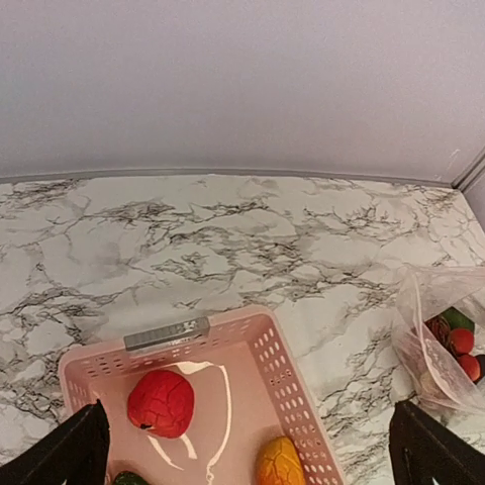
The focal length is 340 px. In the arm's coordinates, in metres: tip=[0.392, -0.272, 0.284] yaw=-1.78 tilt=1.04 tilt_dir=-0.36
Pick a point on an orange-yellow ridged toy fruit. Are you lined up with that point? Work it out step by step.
Orange-yellow ridged toy fruit: pixel (277, 462)
Spot straight below the gripper: (183, 441)
Error right in the image: about 0.089 m
Error up in the image: about -0.021 m
Image right, in the arm's axes = (cos(yaw), sin(yaw)) = (cos(-1.78), sin(-1.78)) = (-0.208, -0.978)
Image up, in the arm's axes = (-sin(yaw), cos(yaw)) = (0.978, -0.208)
Move = error right * image right + error up * image up = 0.089 * (-0.208, -0.978) + (-0.021) * (0.978, -0.208) = (-0.039, -0.083) m
Goal = tip + move = (0.392, -0.272) + (-0.039, -0.083) = (0.353, -0.355) m
Distance to move = sqrt((-0.039)^2 + (-0.083)^2) = 0.092 m
Lined up (within 0.02 m)? 0.092 >= 0.02, so no
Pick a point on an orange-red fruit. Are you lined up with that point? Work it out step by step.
Orange-red fruit: pixel (462, 338)
Spot straight below the gripper: (183, 441)
Error right in the image: about 0.337 m
Error up in the image: about 0.100 m
Image right, in the arm's axes = (cos(yaw), sin(yaw)) = (cos(-1.78), sin(-1.78)) = (-0.208, -0.978)
Image up, in the arm's axes = (-sin(yaw), cos(yaw)) = (0.978, -0.208)
Move = error right * image right + error up * image up = 0.337 * (-0.208, -0.978) + 0.100 * (0.978, -0.208) = (0.028, -0.350) m
Goal = tip + move = (0.392, -0.272) + (0.028, -0.350) = (0.420, -0.622) m
Distance to move = sqrt(0.028^2 + (-0.350)^2) = 0.351 m
Lined up (within 0.02 m)? 0.351 >= 0.02, so no
